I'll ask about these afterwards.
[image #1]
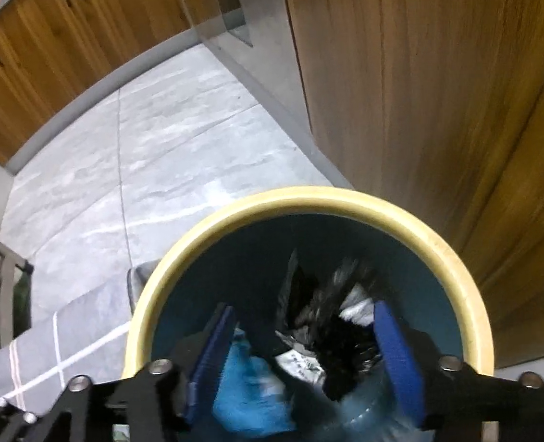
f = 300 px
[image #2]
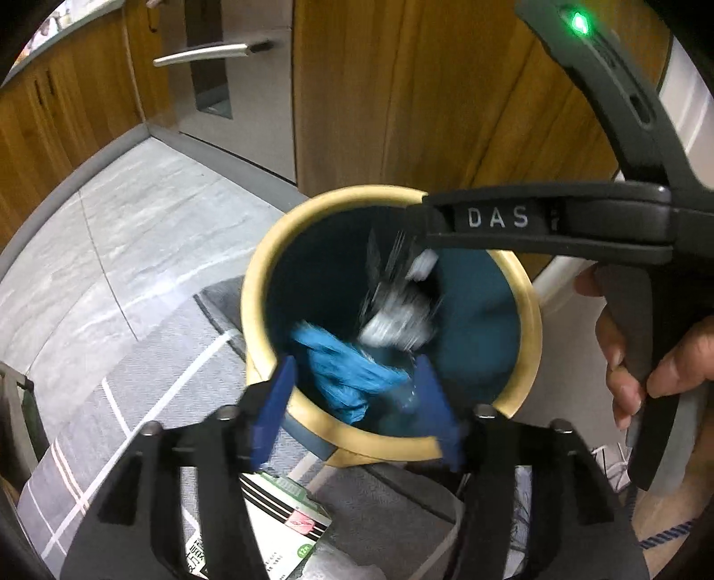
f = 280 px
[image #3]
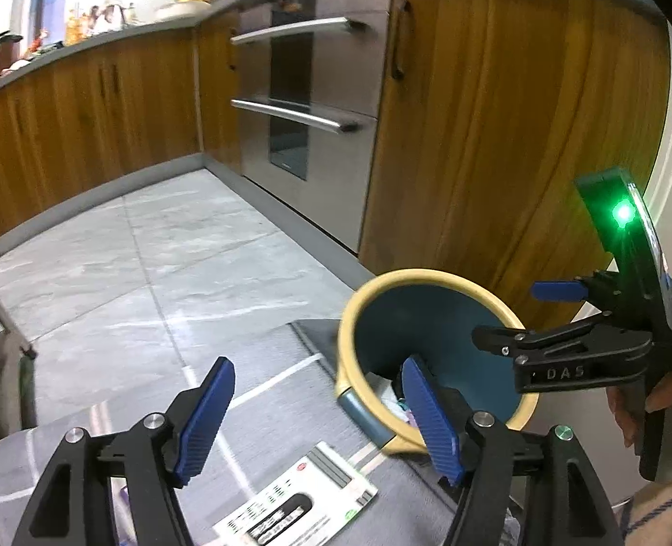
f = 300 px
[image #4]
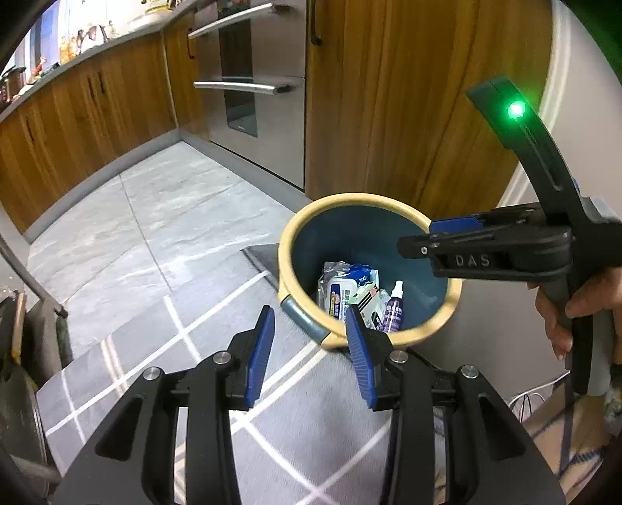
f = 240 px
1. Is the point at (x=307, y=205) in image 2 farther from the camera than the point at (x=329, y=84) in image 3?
No
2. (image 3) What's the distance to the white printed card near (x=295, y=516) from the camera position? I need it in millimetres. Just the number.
176
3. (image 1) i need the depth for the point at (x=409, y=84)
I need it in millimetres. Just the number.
193
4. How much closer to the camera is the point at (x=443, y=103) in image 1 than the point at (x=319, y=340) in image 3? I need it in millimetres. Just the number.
181
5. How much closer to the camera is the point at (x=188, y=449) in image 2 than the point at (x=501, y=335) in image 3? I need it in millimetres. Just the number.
104
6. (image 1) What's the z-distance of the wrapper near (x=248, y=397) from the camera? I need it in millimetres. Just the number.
212
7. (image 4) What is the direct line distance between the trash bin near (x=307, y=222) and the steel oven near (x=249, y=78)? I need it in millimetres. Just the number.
496
